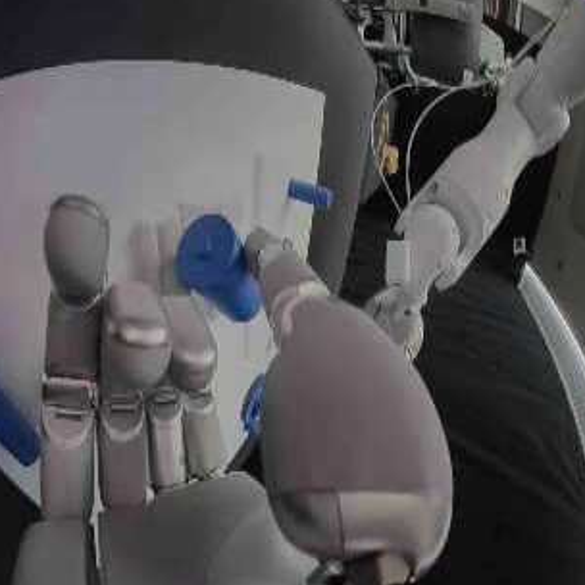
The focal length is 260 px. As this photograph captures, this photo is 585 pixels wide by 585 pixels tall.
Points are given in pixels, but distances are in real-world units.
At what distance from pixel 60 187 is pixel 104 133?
0.03m

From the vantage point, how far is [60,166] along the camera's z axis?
0.07 meters

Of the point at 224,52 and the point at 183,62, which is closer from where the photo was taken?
the point at 183,62

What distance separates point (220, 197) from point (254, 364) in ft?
0.64

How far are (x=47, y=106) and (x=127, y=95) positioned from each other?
3.9 centimetres

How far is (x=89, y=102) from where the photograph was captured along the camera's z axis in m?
0.08

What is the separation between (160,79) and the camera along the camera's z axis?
10.6 centimetres

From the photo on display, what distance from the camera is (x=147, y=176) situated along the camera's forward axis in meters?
0.12

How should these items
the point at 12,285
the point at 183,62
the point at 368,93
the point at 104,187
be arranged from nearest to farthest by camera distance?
the point at 12,285 → the point at 104,187 → the point at 183,62 → the point at 368,93

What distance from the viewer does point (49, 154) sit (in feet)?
0.22

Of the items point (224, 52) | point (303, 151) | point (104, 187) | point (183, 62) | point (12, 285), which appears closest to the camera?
point (12, 285)

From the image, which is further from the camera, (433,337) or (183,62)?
(433,337)

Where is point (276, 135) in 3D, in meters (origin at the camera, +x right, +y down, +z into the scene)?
(-0.010, -0.113, 0.222)

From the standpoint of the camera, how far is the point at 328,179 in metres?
0.41

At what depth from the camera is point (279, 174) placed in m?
0.24

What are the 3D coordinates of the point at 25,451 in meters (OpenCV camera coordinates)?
(-0.113, 0.054, 0.062)

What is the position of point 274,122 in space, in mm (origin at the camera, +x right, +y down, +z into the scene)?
(-11, -120, 214)

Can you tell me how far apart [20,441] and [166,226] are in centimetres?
11.9

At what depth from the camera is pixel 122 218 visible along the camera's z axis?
10.7 cm

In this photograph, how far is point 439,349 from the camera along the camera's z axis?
1411 mm

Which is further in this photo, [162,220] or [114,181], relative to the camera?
[162,220]

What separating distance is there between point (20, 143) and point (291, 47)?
234 mm

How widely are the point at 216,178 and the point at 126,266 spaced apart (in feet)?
0.26
